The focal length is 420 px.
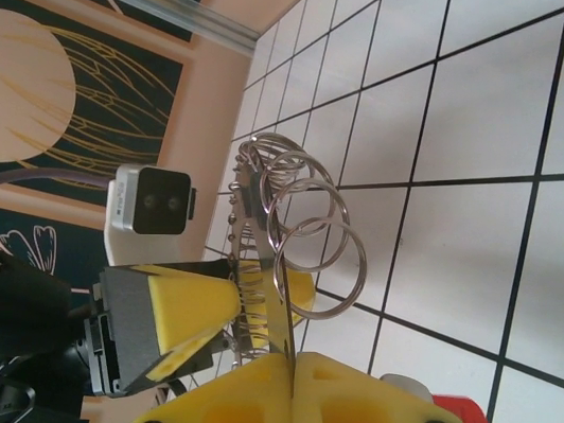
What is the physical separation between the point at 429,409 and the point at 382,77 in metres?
0.365

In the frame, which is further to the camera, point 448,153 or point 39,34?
point 39,34

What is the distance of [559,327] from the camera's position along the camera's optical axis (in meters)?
0.198

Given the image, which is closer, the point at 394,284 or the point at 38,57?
the point at 394,284

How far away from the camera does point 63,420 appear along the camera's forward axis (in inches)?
10.59

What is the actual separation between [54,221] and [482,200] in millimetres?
719

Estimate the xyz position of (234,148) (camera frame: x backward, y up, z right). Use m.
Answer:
(-0.749, 0.111, -0.084)

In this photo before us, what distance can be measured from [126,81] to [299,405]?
82.4 centimetres

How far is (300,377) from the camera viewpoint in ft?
0.250

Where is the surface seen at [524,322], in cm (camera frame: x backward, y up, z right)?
(-21.3, -5.8, 12.5)

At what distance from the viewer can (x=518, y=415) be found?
0.667 ft

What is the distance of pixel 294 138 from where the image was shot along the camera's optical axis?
0.532 metres

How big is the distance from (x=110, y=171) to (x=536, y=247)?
72.6cm

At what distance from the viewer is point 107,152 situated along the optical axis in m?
0.776

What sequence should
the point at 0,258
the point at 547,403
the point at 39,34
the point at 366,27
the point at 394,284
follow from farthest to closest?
the point at 39,34 > the point at 366,27 > the point at 394,284 > the point at 0,258 > the point at 547,403

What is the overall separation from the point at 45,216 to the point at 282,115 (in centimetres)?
46.8

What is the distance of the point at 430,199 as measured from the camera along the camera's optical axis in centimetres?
29.4

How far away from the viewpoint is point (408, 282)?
293 mm

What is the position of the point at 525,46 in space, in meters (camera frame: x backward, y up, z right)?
(-0.256, 0.101, 0.149)

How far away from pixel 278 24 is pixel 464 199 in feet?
1.795

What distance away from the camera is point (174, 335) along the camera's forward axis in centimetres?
17.6

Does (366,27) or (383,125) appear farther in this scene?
(366,27)

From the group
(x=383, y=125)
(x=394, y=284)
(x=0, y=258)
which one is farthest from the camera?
(x=383, y=125)
